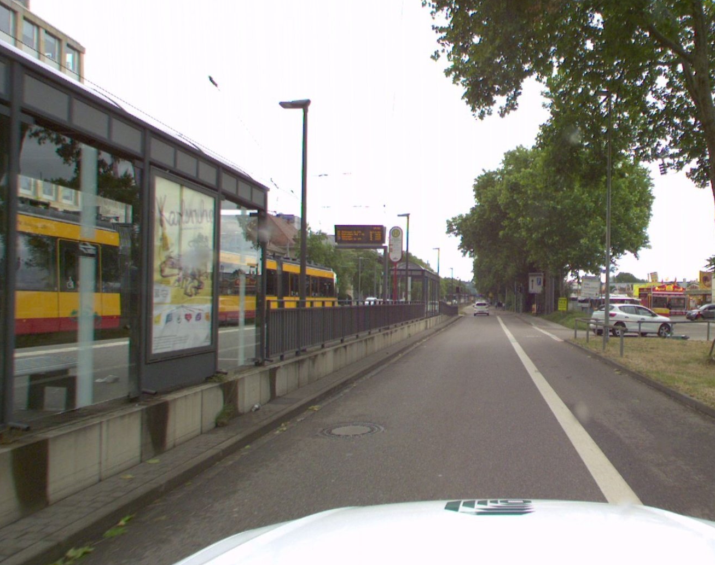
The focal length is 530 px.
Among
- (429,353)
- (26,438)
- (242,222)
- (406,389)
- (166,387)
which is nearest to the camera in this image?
(26,438)

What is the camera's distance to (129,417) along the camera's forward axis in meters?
5.15

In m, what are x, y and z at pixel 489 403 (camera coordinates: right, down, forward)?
(2.00, 1.80, 7.68)

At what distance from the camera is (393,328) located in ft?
61.1

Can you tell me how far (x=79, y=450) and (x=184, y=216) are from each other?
2615 millimetres

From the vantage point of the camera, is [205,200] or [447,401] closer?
[205,200]

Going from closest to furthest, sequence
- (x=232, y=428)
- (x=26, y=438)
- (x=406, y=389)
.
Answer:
1. (x=26, y=438)
2. (x=232, y=428)
3. (x=406, y=389)

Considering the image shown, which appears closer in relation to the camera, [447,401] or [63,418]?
[63,418]

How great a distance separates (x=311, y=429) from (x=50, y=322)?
11.3m

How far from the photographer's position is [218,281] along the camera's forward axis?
6.90 metres

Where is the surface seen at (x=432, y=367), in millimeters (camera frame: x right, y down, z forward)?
(1840, 1976, 12331)

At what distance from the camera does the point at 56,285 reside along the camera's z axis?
15857 mm

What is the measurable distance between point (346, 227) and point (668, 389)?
1242 cm

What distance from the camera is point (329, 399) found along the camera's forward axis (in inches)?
350

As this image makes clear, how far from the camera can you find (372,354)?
1464cm

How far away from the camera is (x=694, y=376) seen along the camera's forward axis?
8.69m

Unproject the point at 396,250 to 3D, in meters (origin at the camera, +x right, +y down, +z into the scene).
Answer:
(1.70, -1.22, 20.86)

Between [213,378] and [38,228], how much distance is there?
10.7m

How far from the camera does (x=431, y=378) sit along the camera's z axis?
10.5 meters

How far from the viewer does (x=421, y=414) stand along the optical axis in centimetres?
721

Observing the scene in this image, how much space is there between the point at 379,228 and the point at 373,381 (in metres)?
8.38

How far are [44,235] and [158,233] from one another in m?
11.2

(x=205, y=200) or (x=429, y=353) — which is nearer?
(x=205, y=200)
